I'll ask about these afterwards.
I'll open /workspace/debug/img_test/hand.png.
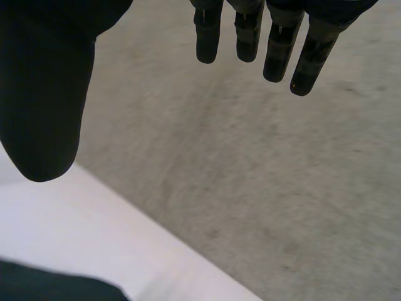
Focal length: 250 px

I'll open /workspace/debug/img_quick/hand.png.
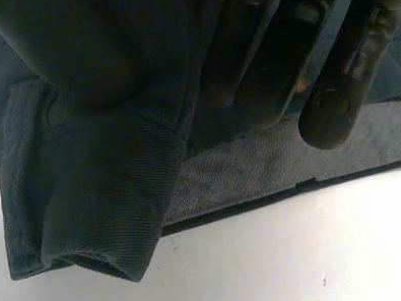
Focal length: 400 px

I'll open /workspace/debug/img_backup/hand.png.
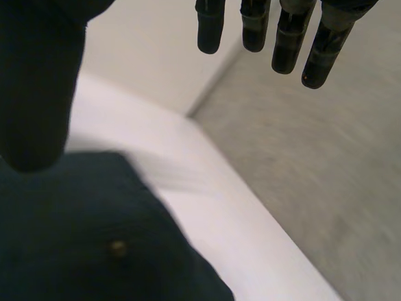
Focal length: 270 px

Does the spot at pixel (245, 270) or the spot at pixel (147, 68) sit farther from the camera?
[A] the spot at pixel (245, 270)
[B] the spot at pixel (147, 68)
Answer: B
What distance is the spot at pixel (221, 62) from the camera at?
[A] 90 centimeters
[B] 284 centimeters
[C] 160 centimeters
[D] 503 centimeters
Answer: A
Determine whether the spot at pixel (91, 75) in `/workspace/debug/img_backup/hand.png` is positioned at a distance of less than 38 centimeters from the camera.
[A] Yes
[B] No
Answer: B
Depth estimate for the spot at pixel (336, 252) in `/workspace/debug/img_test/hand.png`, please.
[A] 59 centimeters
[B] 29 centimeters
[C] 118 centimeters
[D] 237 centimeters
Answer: A
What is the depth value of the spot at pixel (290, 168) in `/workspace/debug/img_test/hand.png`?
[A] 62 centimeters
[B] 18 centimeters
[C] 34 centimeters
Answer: A
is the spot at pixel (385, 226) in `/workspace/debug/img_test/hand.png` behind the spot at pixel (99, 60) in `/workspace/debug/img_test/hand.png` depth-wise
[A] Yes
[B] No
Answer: B
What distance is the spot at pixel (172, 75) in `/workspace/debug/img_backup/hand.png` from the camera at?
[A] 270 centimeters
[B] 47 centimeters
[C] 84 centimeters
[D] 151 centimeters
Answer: C
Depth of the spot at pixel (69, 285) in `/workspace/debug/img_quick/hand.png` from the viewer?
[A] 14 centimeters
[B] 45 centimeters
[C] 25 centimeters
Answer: A
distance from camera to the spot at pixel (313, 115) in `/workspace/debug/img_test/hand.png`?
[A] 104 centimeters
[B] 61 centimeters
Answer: B
